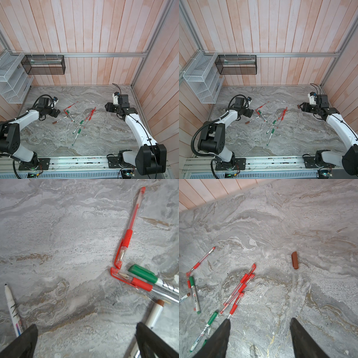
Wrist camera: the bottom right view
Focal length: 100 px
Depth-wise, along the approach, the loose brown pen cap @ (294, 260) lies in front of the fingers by one hundred seventy-one millimetres.
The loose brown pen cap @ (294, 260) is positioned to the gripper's right.
